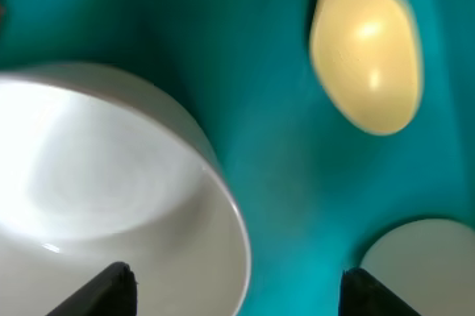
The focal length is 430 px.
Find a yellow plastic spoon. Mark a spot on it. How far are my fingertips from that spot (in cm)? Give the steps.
Where the fingertips would meet: pixel (235, 285), depth ~ 9.5 cm
Yellow plastic spoon: pixel (365, 41), depth ~ 13.4 cm
Ahead = object depth - fingertip depth = 13.4 - 9.5 = 3.9 cm
Right of the fingertips ~ 4.0 cm
Down from the fingertips ~ -6.3 cm
Total distance = sqrt(ahead**2 + right**2 + down**2) = sqrt(3.9**2 + 4.0**2 + (-6.3)**2) = 8.4 cm
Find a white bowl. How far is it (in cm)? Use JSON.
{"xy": [23, 178], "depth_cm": 15.6}
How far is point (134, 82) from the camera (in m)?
0.14
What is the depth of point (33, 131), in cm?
14.7
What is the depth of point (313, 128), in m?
0.16
